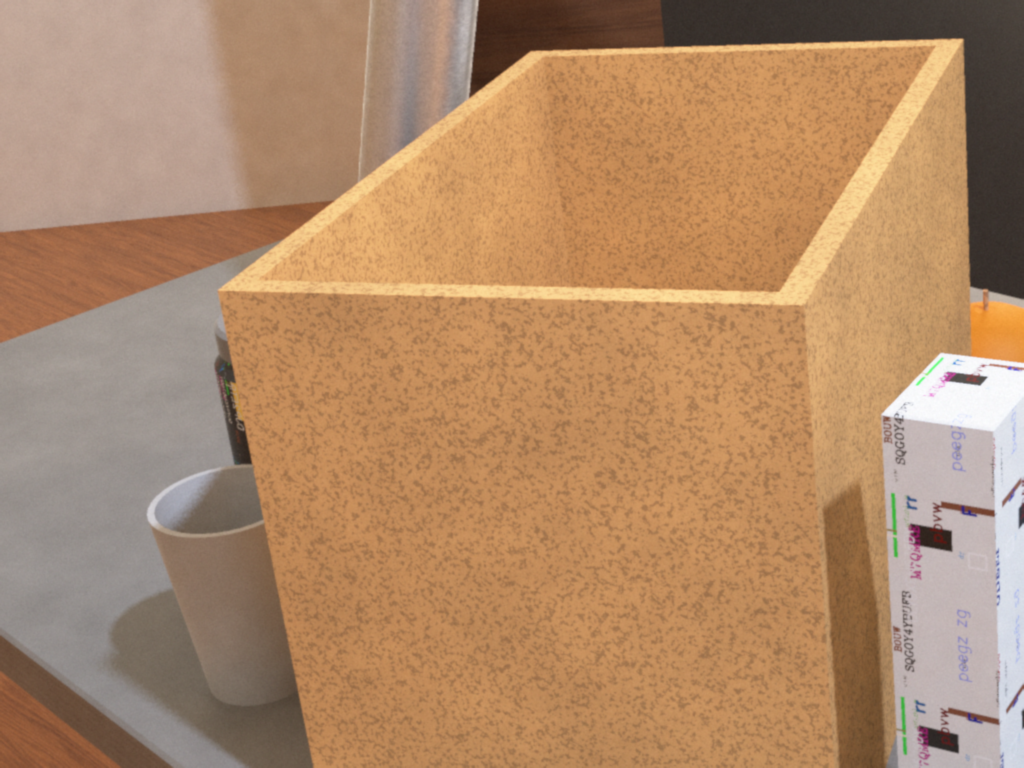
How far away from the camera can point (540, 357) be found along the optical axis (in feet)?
1.929

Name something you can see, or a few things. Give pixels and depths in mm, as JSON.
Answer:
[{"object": "cup", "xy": [226, 583], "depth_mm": 761}]

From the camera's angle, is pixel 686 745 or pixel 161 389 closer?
pixel 686 745

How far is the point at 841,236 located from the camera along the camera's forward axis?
1.956 ft

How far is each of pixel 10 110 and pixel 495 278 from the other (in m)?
2.833

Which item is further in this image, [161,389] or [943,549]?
[161,389]

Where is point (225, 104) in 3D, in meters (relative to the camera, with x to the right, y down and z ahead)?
(-0.528, -0.515, 3.419)

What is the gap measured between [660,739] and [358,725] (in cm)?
11.8

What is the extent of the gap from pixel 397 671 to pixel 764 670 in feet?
0.449

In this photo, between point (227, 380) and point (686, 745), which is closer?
point (686, 745)

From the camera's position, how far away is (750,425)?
571 mm

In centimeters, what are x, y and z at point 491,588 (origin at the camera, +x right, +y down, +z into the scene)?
(-0.7, 7.0, 63.4)

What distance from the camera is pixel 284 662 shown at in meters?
0.789

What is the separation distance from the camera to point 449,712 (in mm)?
665

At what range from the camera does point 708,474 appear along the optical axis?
584 mm

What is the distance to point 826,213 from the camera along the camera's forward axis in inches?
33.21

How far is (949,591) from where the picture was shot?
556 mm

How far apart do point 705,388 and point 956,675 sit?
11.6 centimetres
